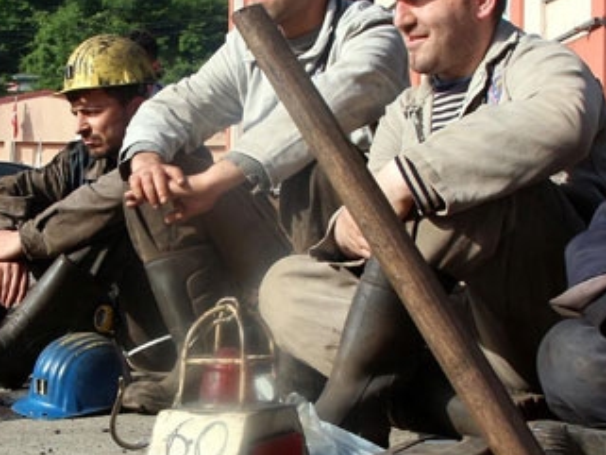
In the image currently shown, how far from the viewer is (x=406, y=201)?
3.39 m

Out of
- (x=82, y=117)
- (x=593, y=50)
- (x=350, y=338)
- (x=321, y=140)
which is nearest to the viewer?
(x=321, y=140)

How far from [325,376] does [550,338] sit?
32.8 inches

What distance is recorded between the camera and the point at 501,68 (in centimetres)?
386

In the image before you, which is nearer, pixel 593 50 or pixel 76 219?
pixel 76 219

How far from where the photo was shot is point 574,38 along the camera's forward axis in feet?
70.6

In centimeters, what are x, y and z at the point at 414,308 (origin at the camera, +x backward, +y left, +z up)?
(-220, -17, -13)

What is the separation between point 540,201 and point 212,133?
158 centimetres

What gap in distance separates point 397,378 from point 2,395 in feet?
7.50

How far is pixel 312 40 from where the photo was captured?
4802 mm

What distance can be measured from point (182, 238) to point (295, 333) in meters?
0.79

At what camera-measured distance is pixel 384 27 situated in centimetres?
473

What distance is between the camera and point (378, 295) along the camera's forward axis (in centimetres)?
339

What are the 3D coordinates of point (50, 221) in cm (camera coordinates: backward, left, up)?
(-537, 96, 2)

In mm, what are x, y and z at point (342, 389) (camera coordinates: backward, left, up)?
(-3461, -97, -399)

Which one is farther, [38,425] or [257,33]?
[38,425]

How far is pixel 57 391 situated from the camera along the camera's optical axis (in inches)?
195

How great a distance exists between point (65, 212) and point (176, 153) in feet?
2.30

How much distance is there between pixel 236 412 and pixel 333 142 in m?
0.46

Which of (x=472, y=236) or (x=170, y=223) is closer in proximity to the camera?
(x=472, y=236)

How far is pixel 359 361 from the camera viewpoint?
3.44m

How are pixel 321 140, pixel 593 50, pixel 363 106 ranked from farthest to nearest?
1. pixel 593 50
2. pixel 363 106
3. pixel 321 140

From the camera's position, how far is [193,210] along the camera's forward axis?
4413mm
